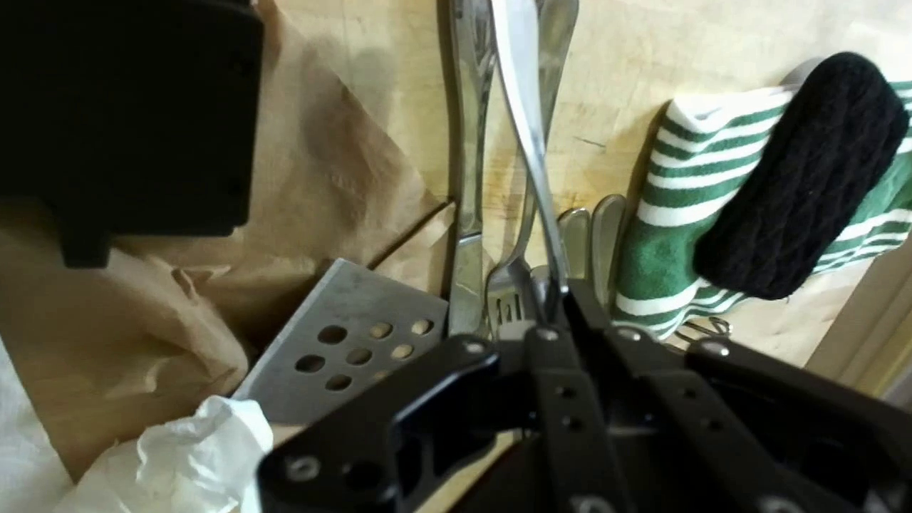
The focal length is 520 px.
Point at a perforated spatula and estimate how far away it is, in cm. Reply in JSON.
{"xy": [370, 343], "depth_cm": 25.3}
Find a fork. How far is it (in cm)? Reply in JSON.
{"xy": [510, 288], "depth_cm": 29.2}
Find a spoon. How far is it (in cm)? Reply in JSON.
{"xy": [529, 128], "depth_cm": 14.7}
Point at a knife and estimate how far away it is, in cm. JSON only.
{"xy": [469, 186], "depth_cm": 24.0}
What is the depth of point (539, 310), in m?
0.146
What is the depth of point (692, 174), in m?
0.293
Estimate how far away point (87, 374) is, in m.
0.193
